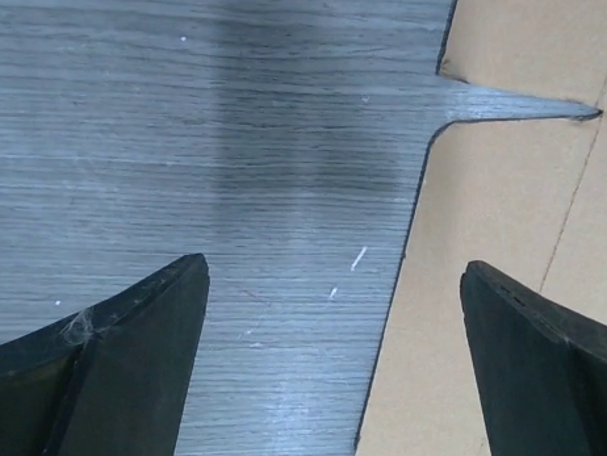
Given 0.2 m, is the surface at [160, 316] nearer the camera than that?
yes
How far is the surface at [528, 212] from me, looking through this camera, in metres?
0.182 m
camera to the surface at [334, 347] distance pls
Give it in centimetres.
20.4 cm
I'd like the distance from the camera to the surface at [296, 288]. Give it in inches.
7.5 in
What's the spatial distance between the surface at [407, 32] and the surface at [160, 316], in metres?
0.108 m
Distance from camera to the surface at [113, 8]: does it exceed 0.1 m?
yes
